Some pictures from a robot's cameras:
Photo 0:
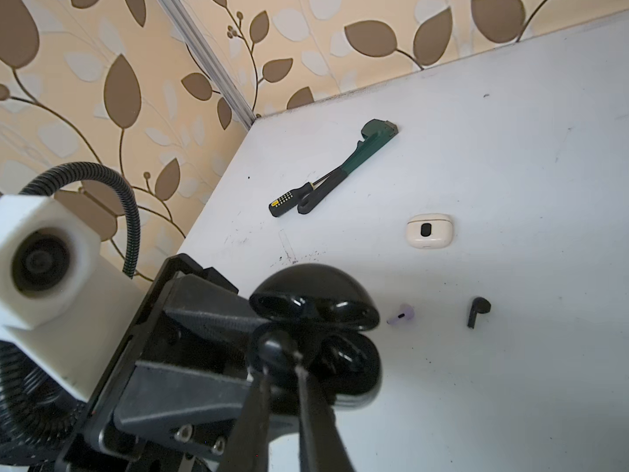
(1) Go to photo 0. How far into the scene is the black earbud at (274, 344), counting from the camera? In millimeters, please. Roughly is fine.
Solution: approx. 103 millimetres
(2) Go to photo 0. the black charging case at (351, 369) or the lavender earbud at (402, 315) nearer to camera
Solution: the black charging case
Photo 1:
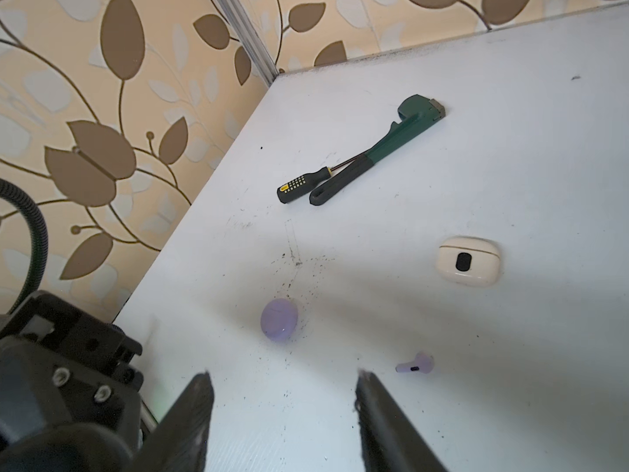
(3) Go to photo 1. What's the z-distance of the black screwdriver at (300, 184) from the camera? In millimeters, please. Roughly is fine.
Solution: approx. 468 millimetres
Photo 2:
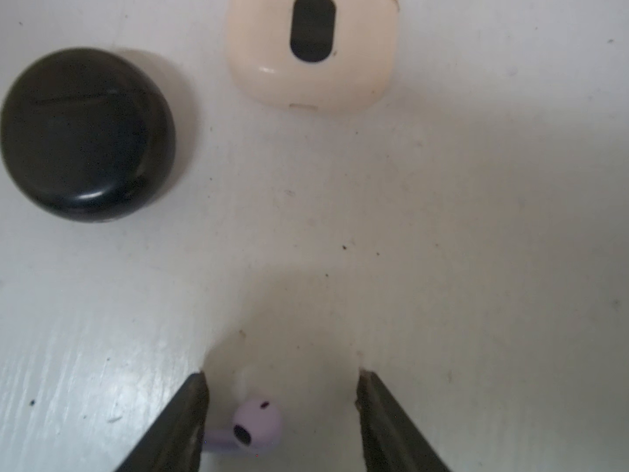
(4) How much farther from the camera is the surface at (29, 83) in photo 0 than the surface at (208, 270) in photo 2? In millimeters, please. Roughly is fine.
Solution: 375 millimetres
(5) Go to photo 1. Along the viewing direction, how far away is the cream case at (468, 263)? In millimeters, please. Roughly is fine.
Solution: approx. 305 millimetres
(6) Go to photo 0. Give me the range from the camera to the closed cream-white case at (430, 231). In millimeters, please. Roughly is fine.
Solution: approx. 384 millimetres
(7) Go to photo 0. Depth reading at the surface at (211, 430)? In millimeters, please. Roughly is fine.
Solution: approx. 131 millimetres
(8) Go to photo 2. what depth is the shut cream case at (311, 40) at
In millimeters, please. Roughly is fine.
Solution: approx. 81 millimetres
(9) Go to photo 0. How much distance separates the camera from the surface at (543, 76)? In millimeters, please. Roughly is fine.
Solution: approx. 472 millimetres
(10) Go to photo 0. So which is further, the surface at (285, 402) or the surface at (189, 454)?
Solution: the surface at (189, 454)
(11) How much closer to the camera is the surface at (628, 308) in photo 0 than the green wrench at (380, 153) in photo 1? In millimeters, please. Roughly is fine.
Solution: 155 millimetres
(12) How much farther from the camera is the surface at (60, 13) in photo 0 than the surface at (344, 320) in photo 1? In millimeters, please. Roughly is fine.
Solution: 152 millimetres
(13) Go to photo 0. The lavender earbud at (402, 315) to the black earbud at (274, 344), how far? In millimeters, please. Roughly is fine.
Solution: approx. 286 millimetres
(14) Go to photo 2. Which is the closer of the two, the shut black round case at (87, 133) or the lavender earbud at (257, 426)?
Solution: the shut black round case
